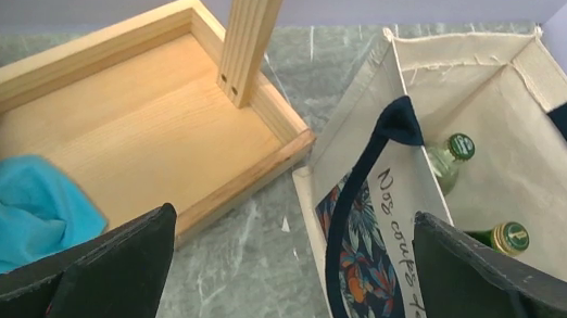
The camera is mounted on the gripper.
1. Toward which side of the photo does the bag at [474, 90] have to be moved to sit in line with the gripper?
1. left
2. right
1
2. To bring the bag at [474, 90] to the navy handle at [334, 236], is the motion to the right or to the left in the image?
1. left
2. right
1
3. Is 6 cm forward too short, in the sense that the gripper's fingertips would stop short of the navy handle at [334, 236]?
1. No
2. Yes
2
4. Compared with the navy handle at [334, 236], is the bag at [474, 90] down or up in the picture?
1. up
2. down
1
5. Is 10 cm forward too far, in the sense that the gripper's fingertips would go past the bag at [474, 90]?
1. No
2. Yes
1
